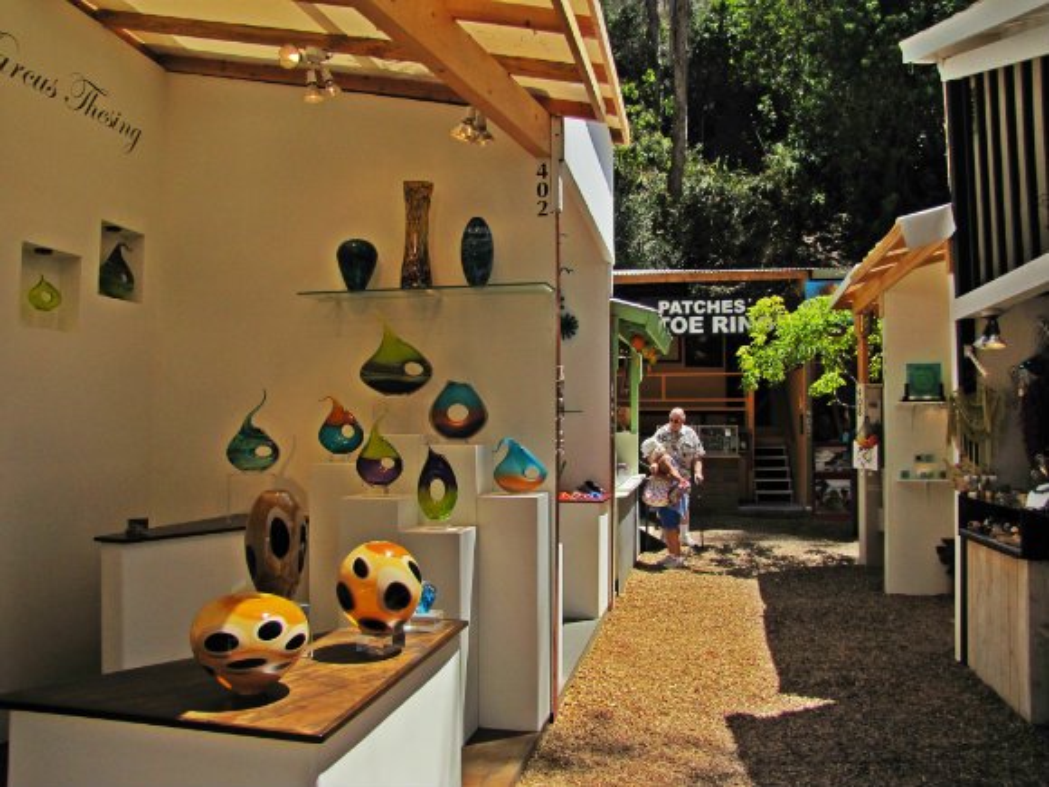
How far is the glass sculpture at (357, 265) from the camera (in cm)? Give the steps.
Edge pixels: (357, 237), (357, 292)
Physical size ≈ 27.4 cm
Size in the image = 292 - 237 = 55 px
Focal length ≈ 930 px
Depth = focal length · physical size / size in the image = 930 · 27.4 / 55 = 463.3 cm
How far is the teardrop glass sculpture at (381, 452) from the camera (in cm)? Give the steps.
Edge pixels: (366, 437), (398, 478)
Physical size ≈ 23.9 cm
Size in the image = √((398 - 366)² + (478 - 437)²) = 52 px
Depth = focal length · physical size / size in the image = 930 · 23.9 / 52 = 427.4 cm
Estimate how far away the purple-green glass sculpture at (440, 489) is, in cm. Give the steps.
Edge pixels: (432, 448), (431, 521)
Physical size ≈ 33.4 cm
Size in the image = √((432 - 431)² + (521 - 448)²) = 73 px
Depth = focal length · physical size / size in the image = 930 · 33.4 / 73 = 425.5 cm
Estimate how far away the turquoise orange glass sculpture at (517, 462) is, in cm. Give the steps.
Edge pixels: (512, 438), (512, 493)
Physical size ≈ 26.2 cm
Size in the image = 493 - 438 = 55 px
Depth = focal length · physical size / size in the image = 930 · 26.2 / 55 = 443.0 cm
